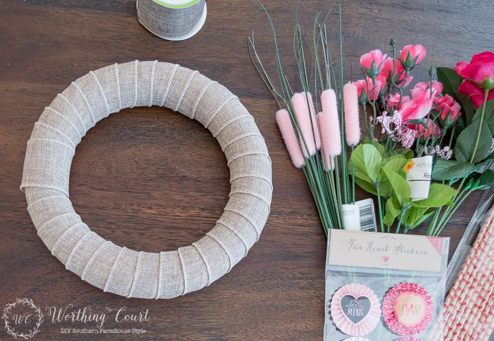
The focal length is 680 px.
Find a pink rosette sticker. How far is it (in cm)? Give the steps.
Location: (355, 310)
Edges: (344, 285), (366, 333)
Span in the image = √((366 − 344)² + (333 − 285)²) = 53 px
True span ≈ 6.1 cm
Depth = focal length × true span ÷ span in the image = 680 × 6.1 ÷ 53 = 78.3 cm
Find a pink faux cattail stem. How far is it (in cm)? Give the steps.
Location: (329, 128)
Edges: (328, 89), (330, 168)
Span in the image = √((330 − 328)² + (168 − 89)²) = 79 px
True span ≈ 9.4 cm
Depth = focal length × true span ÷ span in the image = 680 × 9.4 ÷ 79 = 80.9 cm
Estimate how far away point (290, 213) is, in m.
0.815
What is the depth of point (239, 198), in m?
0.772
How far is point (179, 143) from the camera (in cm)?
81.6
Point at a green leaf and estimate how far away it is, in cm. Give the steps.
Location: (436, 196)
Edges: (412, 206), (454, 189)
Span in the image = √((454 − 412)² + (206 − 189)²) = 45 px
True span ≈ 5.2 cm
Depth = focal length × true span ÷ span in the image = 680 × 5.2 ÷ 45 = 78.6 cm
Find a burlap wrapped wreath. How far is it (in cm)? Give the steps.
Location: (125, 260)
Edges: (28, 143), (266, 217)
Span in the image = √((266 − 28)² + (217 − 143)²) = 249 px
True span ≈ 28.2 cm
Depth = focal length × true span ÷ span in the image = 680 × 28.2 ÷ 249 = 77.0 cm
